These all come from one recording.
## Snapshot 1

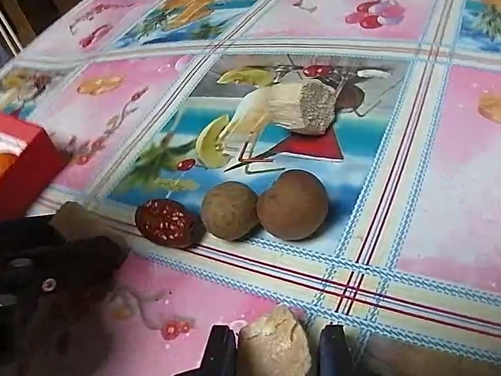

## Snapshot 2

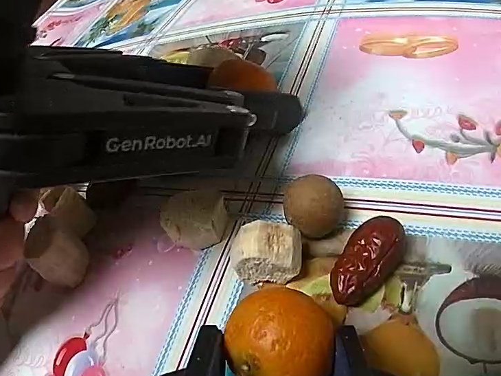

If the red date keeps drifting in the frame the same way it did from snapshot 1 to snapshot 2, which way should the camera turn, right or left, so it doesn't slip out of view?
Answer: right
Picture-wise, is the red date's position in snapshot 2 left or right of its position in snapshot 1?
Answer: right
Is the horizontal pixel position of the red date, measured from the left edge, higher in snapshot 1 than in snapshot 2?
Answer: no
